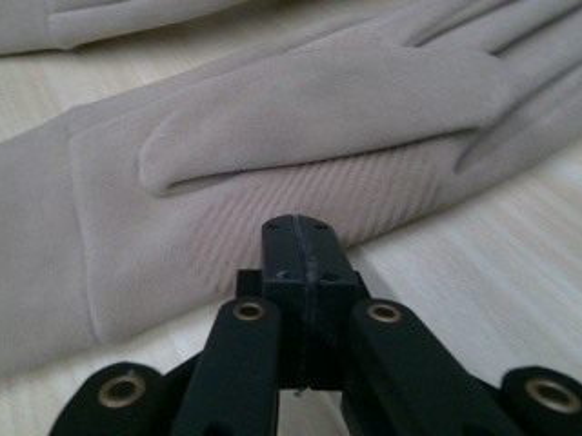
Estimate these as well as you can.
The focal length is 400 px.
At what distance from the camera does the spot at column 164, row 166 appear?
[1] 11 centimetres
[2] 3 centimetres
[3] 2 centimetres
[4] 6 centimetres
[1]
I need to know if the spot at column 39, row 222 is closer than 5 centimetres to the camera.
[1] Yes
[2] No
[2]
What's the range from the camera to the spot at column 24, row 97?
[1] 5 centimetres
[2] 11 centimetres
[3] 15 centimetres
[4] 7 centimetres
[3]
Work out how far the spot at column 573, row 346 is from the spot at column 111, row 253.
[1] 2 centimetres
[2] 7 centimetres
[3] 4 centimetres
[4] 12 centimetres
[4]
Camera-to-spot at column 120, row 55 range?
[1] 16 centimetres
[2] 69 centimetres
[3] 33 centimetres
[1]
